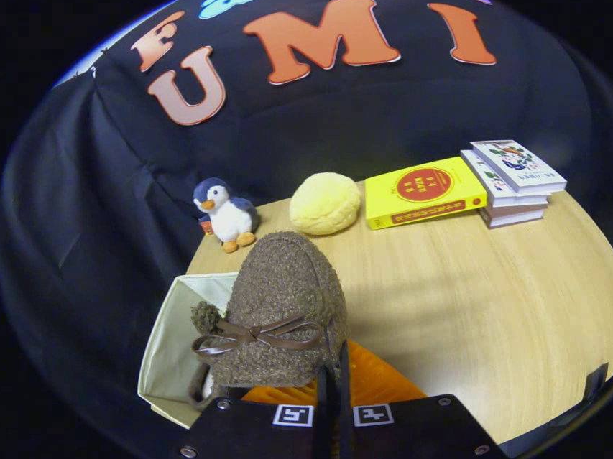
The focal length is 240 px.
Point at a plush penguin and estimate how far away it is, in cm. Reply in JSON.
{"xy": [228, 213], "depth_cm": 55.6}
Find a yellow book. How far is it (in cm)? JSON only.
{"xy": [425, 192], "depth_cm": 47.2}
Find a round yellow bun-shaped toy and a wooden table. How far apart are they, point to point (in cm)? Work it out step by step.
Round yellow bun-shaped toy: at (325, 202), depth: about 47.5 cm
Wooden table: at (479, 303), depth: about 32.7 cm
Difference across the image: about 33.4 cm
Depth difference = 47.5 - 32.7 = 14.8 cm
Straight-line distance = sqrt(difference across the image^2 + depth difference^2) = sqrt(33.4^2 + 14.8^2) = 36.5 cm
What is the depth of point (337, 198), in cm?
47.7
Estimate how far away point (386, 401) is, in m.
0.08
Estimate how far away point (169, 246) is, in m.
0.81
